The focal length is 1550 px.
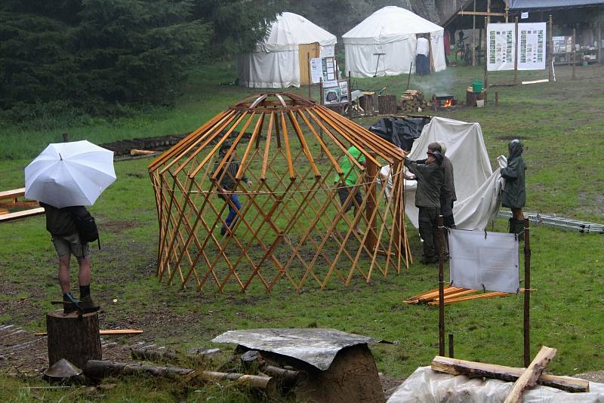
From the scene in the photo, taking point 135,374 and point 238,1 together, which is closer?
point 135,374

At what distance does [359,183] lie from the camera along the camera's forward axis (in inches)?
634

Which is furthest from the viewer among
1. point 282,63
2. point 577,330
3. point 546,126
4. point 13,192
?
point 282,63

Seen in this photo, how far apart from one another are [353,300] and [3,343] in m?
3.56

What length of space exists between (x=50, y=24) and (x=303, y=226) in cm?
1980

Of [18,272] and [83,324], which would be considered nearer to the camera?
[83,324]

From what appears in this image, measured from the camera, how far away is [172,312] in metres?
14.9

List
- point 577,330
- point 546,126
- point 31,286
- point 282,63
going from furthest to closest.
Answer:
point 282,63 → point 546,126 → point 31,286 → point 577,330

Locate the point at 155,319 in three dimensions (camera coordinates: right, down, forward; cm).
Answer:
(-137, 111, 1456)

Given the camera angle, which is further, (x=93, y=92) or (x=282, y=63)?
(x=282, y=63)

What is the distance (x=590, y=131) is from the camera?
3005 cm

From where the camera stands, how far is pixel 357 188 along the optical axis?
16.5 meters

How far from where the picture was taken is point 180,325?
1416 centimetres

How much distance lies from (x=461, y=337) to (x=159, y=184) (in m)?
5.34

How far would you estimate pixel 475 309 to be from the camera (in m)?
14.0

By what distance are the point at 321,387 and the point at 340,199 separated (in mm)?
10921

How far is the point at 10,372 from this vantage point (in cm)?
1122

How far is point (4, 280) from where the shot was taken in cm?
1723

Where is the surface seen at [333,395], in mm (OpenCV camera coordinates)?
(199, 1237, 9865)

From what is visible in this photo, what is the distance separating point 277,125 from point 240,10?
82.3ft

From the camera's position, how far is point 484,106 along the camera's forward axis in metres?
38.6

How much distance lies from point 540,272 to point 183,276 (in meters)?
3.98

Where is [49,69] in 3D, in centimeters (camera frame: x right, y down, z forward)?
(-623, -327, 3826)
